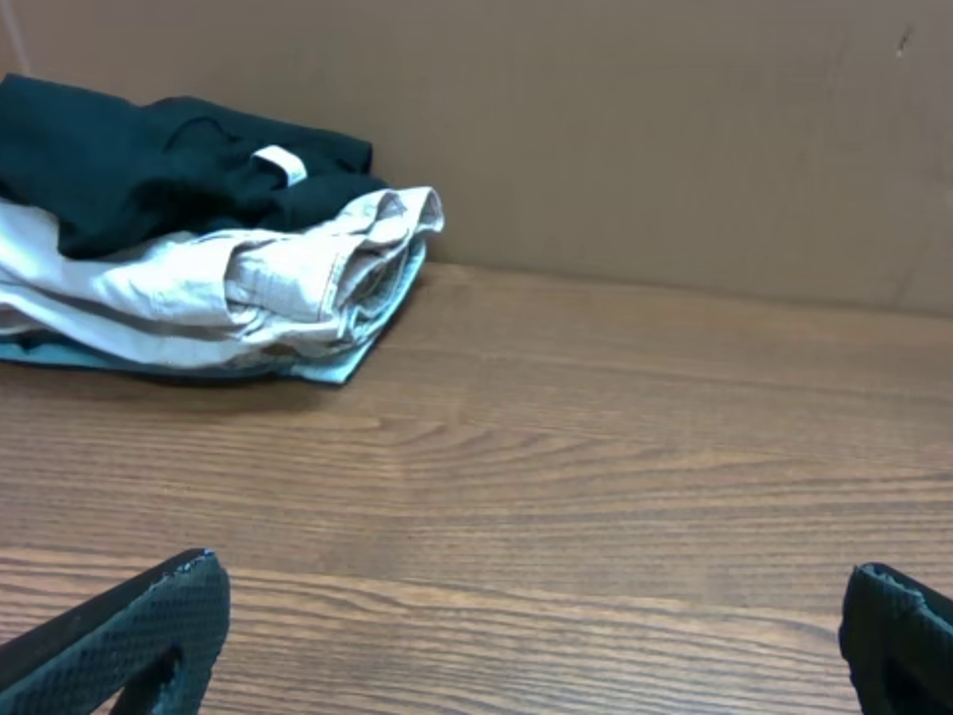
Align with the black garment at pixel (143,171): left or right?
left
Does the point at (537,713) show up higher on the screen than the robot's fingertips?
no
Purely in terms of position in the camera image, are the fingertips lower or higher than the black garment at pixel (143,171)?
lower
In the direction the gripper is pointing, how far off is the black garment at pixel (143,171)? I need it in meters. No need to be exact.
~0.28 meters
